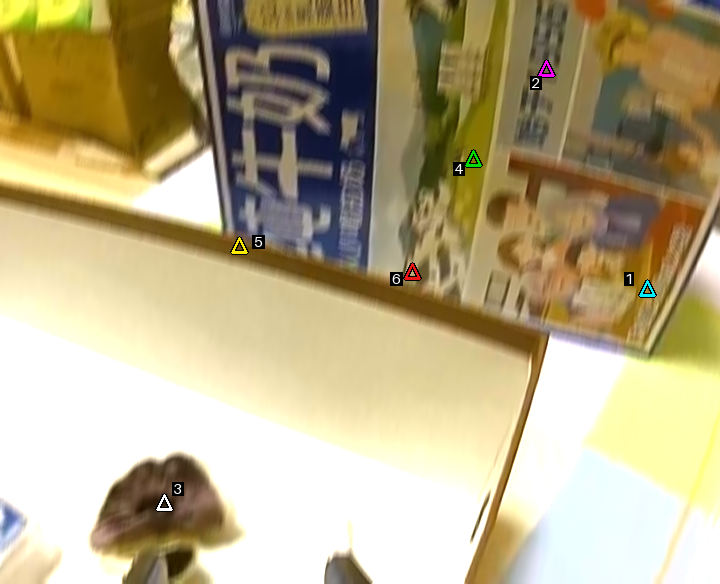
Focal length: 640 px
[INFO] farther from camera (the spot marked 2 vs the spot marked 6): the spot marked 6
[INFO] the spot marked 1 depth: 0.352 metres
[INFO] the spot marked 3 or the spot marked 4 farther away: the spot marked 4
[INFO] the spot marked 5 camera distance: 0.257 metres
